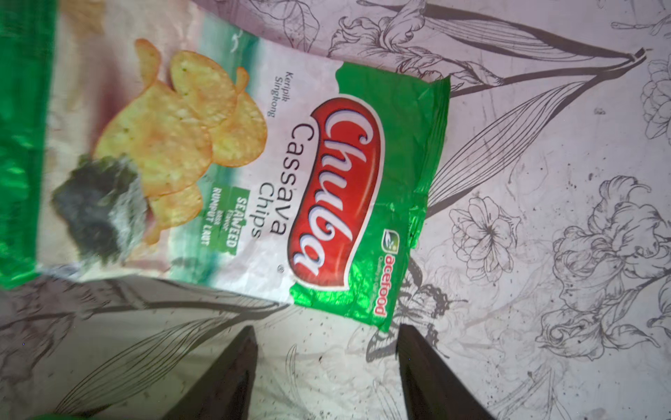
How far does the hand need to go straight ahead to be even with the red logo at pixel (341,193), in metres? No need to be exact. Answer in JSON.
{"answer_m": 0.10}
